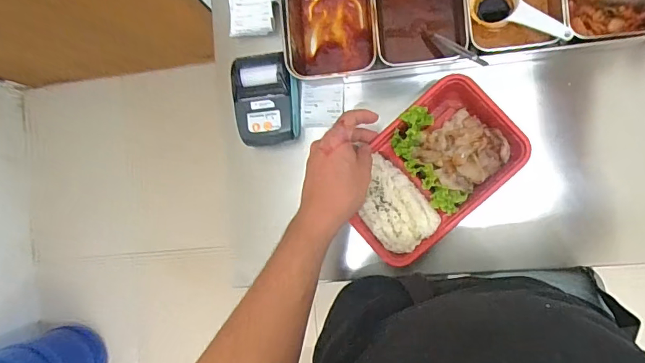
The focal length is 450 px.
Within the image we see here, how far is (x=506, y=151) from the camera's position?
533 millimetres

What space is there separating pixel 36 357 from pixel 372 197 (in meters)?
1.00

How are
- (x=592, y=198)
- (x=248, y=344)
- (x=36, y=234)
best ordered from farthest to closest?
(x=36, y=234) → (x=592, y=198) → (x=248, y=344)

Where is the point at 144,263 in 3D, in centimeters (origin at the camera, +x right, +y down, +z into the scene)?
(-58.8, 27.2, 152.0)

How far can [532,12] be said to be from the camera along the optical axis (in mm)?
498

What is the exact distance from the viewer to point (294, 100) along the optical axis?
569mm

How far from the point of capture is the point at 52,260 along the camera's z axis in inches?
56.59

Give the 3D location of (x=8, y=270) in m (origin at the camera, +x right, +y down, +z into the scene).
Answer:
(-0.894, 0.255, 1.318)

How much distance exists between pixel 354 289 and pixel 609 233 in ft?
1.78

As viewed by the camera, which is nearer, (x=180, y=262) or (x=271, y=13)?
(x=271, y=13)

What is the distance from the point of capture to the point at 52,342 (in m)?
1.13

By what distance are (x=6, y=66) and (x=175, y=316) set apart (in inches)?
35.21

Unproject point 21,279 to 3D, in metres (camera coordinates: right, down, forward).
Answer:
(-0.881, 0.289, 1.353)

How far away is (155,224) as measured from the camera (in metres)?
1.70

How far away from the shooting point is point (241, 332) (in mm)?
376

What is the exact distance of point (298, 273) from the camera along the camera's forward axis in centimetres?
41.1

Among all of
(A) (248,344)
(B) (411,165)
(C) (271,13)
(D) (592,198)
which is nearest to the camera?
(A) (248,344)

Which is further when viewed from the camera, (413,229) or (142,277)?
(142,277)

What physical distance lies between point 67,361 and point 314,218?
108.5 cm

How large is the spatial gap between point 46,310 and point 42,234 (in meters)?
0.23

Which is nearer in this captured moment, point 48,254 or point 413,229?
point 413,229

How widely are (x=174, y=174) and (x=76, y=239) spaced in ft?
1.33

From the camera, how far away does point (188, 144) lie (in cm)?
175.1
